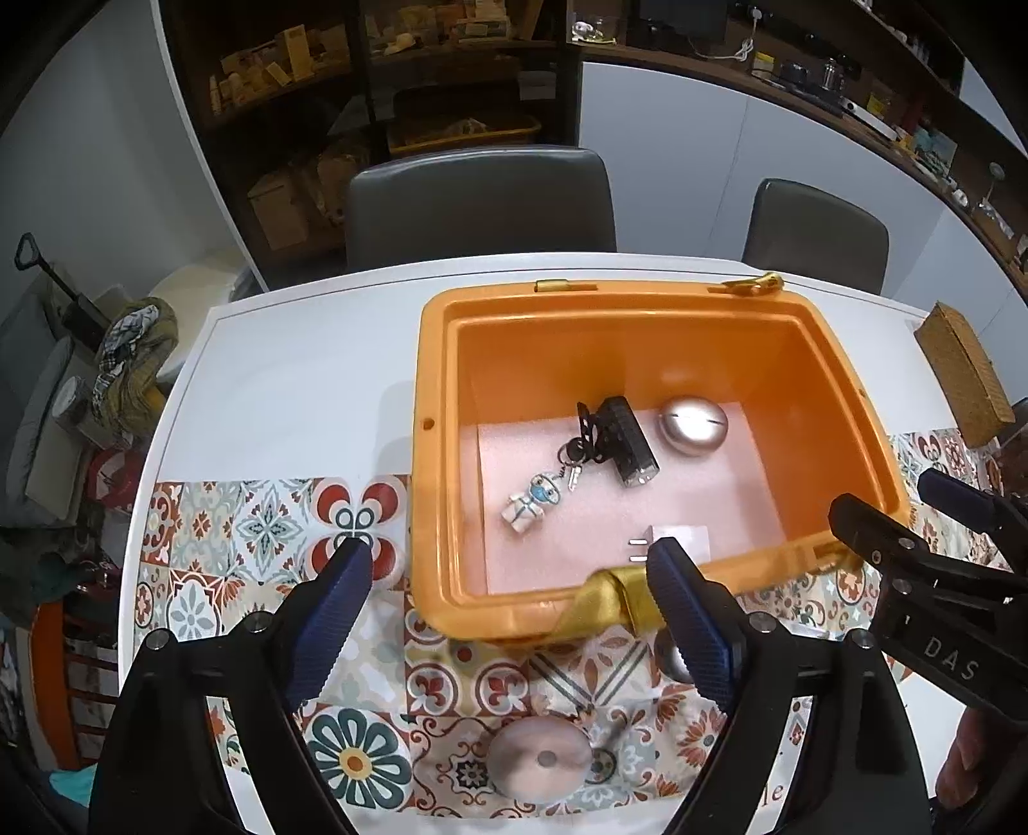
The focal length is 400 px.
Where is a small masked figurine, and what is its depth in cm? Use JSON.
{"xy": [522, 511], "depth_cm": 28.3}
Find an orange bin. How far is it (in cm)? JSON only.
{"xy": [508, 354], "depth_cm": 26.4}
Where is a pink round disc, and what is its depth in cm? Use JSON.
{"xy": [540, 758], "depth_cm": 19.3}
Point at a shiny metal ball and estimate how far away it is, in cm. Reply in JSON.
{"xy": [694, 424], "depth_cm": 30.5}
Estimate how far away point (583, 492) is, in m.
0.309
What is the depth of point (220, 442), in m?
0.355
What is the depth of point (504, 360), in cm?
26.9
